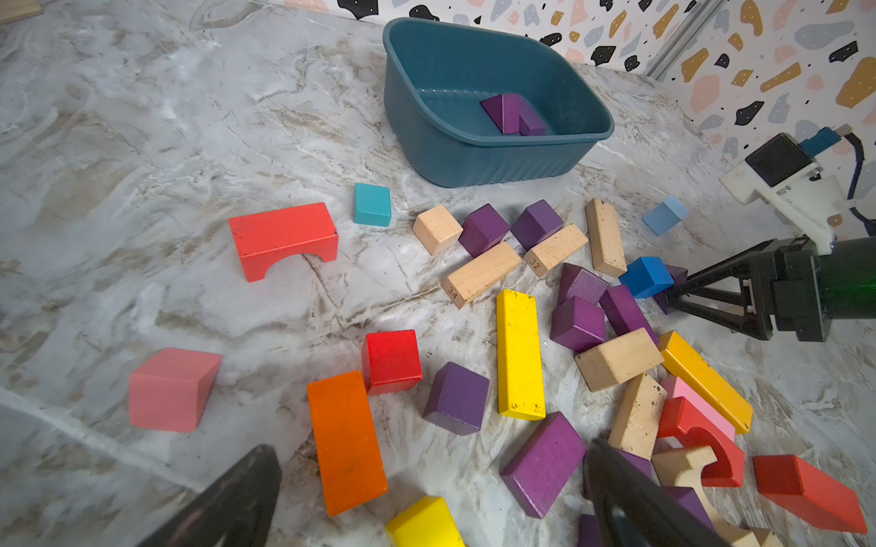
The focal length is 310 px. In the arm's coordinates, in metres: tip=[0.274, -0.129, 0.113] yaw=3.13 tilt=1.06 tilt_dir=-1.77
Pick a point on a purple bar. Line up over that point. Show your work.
Purple bar: pixel (536, 473)
Where the gripper would land: (389, 467)
Error right in the picture ≈ 0.094 m
Error up in the picture ≈ -0.002 m
Picture right, in the arm's axes = (cos(yaw), sin(yaw)) = (cos(3.13), sin(3.13)) = (-1.000, 0.012)
Picture up, in the arm's axes = (-sin(yaw), cos(yaw)) = (-0.012, -1.000)
Move = error right × picture right + error up × picture up = 0.094 × (-1.000, 0.012) + (-0.002) × (-0.012, -1.000) = (-0.094, 0.003) m
Goal = tip + move = (0.274, -0.129) + (-0.094, 0.003) = (0.180, -0.126) m
Length of the move = √((-0.094)² + 0.003²) = 0.094 m
Lined up before moving (within 0.02 m)? 0.094 ≥ 0.02, so no
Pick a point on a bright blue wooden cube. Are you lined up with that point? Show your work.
Bright blue wooden cube: pixel (372, 196)
Where the gripper would land: (389, 467)
Error right in the picture ≈ -0.026 m
Error up in the picture ≈ 0.175 m
Picture right, in the arm's axes = (cos(yaw), sin(yaw)) = (cos(3.13), sin(3.13)) = (-1.000, 0.012)
Picture up, in the arm's axes = (-sin(yaw), cos(yaw)) = (-0.012, -1.000)
Move = error right × picture right + error up × picture up = -0.026 × (-1.000, 0.012) + 0.175 × (-0.012, -1.000) = (0.024, -0.175) m
Goal = tip + move = (0.274, -0.129) + (0.024, -0.175) = (0.298, -0.304) m
Length of the move = √(0.024² + (-0.175)²) = 0.177 m
Lined up (within 0.02 m)? 0.177 ≥ 0.02, so no
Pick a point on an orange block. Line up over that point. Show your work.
Orange block: pixel (348, 451)
Where the gripper would land: (389, 467)
Error right in the picture ≈ -0.021 m
Error up in the picture ≈ 0.007 m
Picture right, in the arm's axes = (cos(yaw), sin(yaw)) = (cos(3.13), sin(3.13)) = (-1.000, 0.012)
Picture up, in the arm's axes = (-sin(yaw), cos(yaw)) = (-0.012, -1.000)
Move = error right × picture right + error up × picture up = -0.021 × (-1.000, 0.012) + 0.007 × (-0.012, -1.000) = (0.021, -0.007) m
Goal = tip + move = (0.274, -0.129) + (0.021, -0.007) = (0.295, -0.136) m
Length of the move = √(0.021² + (-0.007)²) = 0.022 m
Lined up before moving (within 0.02 m)? 0.022 ≥ 0.02, so no
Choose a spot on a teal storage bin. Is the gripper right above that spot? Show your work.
Teal storage bin: pixel (451, 65)
Where the gripper would land: (389, 467)
Error right in the picture ≈ 0.041 m
Error up in the picture ≈ 0.374 m
Picture right, in the arm's axes = (cos(yaw), sin(yaw)) = (cos(3.13), sin(3.13)) = (-1.000, 0.012)
Picture up, in the arm's axes = (-sin(yaw), cos(yaw)) = (-0.012, -1.000)
Move = error right × picture right + error up × picture up = 0.041 × (-1.000, 0.012) + 0.374 × (-0.012, -1.000) = (-0.045, -0.374) m
Goal = tip + move = (0.274, -0.129) + (-0.045, -0.374) = (0.229, -0.503) m
Length of the move = √((-0.045)² + (-0.374)²) = 0.377 m
Lined up (within 0.02 m)? 0.377 ≥ 0.02, so no
